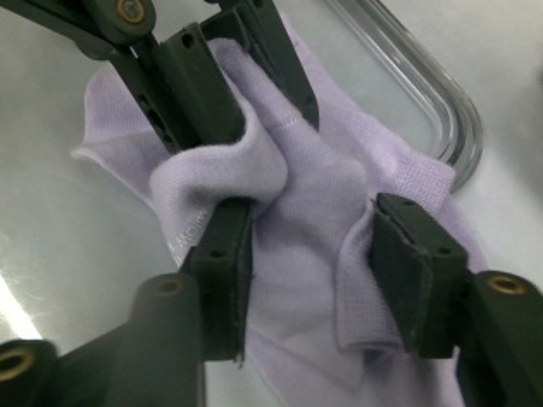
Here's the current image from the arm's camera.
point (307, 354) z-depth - 9.1cm
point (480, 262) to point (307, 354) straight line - 6.1cm
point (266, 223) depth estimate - 9.4cm
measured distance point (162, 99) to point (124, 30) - 1.4cm
